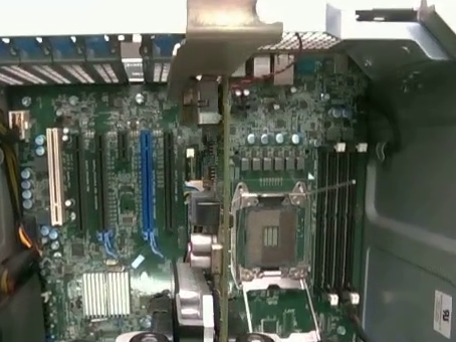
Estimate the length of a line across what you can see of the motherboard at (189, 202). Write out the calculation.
Physical size ≈ 31.3 cm
Opposite edges: (23, 204), (360, 200)
Apparent size = √((360 − 23)² + (204 − 200)²) = 337 px
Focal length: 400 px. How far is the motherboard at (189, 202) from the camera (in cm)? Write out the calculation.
Distance from the camera = focal length × physical size ÷ apparent size = 400 × 31.3 ÷ 337 = 37.2 cm
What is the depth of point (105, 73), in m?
0.299
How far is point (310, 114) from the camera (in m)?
0.364
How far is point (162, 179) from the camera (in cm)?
36.3
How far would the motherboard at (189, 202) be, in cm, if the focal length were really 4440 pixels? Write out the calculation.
Distance from the camera = focal length × physical size ÷ apparent size = 4440 × 31.3 ÷ 337 = 412.4 cm
